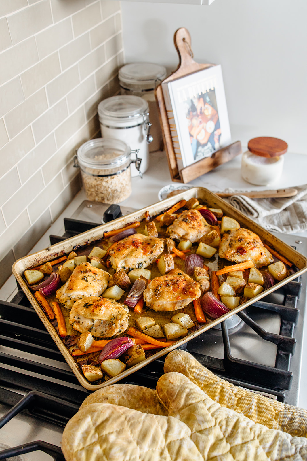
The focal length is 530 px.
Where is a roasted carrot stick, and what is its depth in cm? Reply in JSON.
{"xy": [148, 338], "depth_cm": 94.3}
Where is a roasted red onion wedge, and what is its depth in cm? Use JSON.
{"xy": [115, 348], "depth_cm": 91.1}
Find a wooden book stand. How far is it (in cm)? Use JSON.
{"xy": [166, 132], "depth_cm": 131.8}
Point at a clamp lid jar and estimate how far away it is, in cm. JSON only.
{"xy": [127, 124], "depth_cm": 132.9}
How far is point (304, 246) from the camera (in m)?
1.16
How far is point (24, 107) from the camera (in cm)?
109.0
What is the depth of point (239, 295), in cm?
101.8
